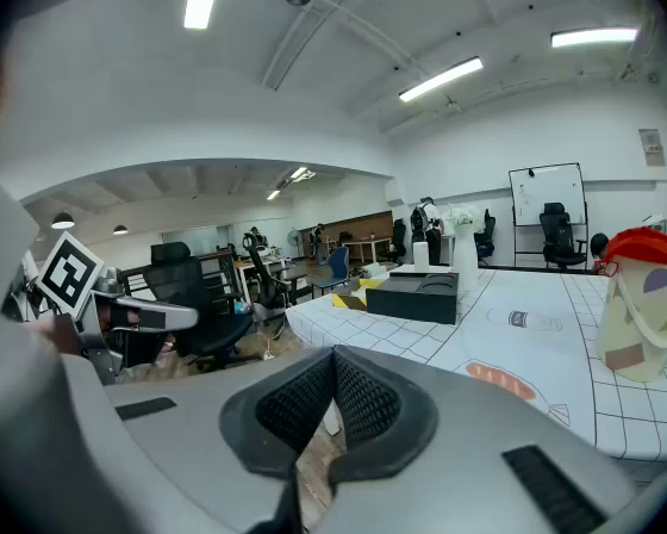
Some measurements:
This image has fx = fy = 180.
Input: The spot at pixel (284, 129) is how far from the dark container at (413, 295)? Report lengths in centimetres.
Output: About 293 cm.
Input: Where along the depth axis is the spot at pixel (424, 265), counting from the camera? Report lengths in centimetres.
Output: About 71 cm.
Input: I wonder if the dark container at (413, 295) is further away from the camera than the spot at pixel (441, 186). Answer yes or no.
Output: No.
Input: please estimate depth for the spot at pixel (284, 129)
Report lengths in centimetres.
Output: About 222 cm.
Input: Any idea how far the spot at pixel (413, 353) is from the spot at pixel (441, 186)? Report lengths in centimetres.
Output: About 389 cm.
